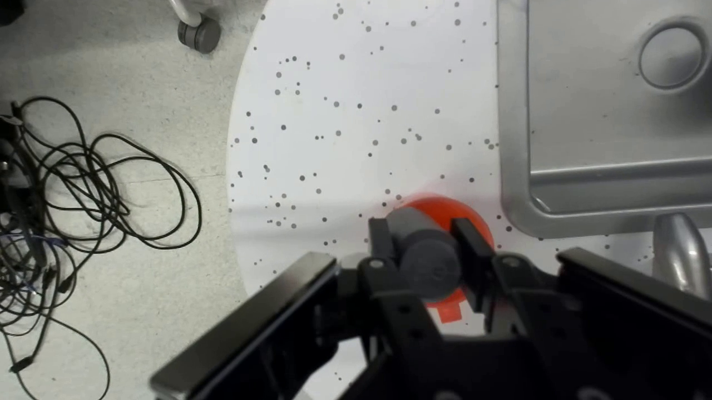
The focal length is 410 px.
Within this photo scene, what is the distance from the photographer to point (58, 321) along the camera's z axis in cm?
95.1

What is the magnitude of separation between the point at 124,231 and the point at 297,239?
777 millimetres

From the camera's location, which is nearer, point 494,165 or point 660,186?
point 494,165

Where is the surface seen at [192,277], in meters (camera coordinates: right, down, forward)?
(-0.354, 0.168, 0.886)

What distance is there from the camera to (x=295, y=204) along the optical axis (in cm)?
24.4

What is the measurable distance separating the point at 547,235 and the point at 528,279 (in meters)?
0.13

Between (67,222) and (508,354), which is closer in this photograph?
(508,354)

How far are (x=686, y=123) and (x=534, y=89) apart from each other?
10.1 centimetres

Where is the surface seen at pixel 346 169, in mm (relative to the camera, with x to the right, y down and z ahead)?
(-5, -18, 236)

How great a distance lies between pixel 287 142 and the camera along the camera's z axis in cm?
23.7

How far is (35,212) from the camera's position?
2.880 feet

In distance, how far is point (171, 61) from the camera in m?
0.78

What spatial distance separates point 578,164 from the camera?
0.28 metres

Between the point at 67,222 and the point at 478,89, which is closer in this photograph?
the point at 478,89

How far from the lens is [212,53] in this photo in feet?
2.53

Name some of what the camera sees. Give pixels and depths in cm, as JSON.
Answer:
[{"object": "salt shaker", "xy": [430, 263], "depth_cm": 15.0}]

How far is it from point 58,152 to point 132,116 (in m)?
0.19

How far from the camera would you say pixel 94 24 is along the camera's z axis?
0.78 meters
